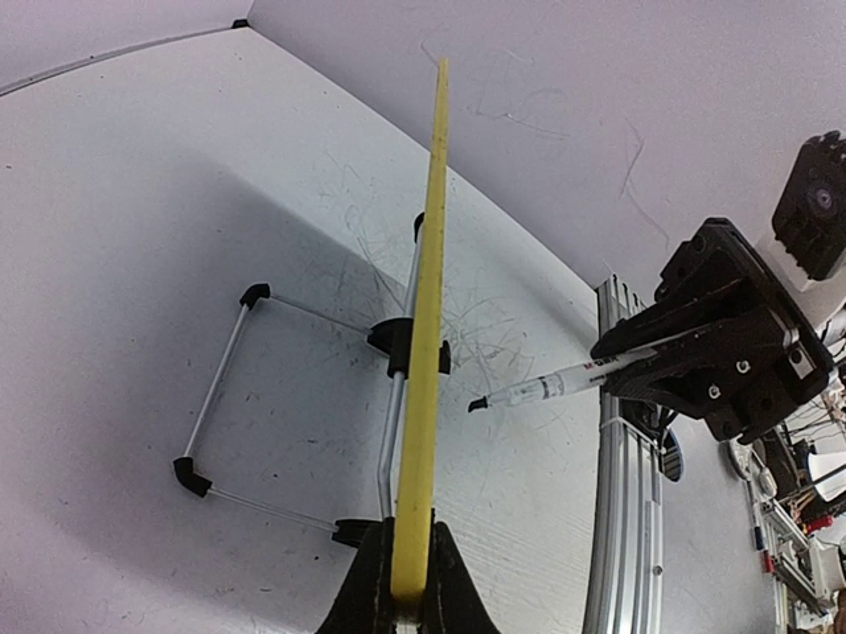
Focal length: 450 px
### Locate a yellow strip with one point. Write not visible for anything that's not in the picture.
430,317

